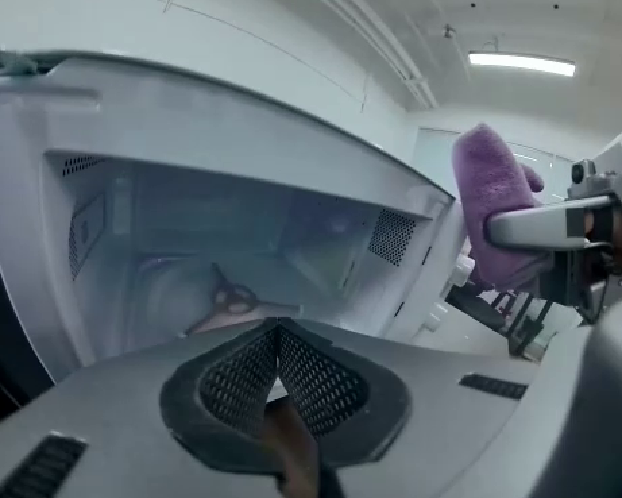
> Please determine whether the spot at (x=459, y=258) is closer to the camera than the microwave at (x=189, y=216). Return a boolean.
True
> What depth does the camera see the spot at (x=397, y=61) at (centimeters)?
Looks like 194.6 cm.
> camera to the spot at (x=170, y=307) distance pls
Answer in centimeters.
The camera is 21.6 cm from the spot at (x=170, y=307).
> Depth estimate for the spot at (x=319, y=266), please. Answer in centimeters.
Somewhere near 34.4 cm.
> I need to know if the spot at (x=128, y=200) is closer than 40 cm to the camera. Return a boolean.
True
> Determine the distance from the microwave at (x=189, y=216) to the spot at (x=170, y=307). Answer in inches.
I'd say 6.1 in.
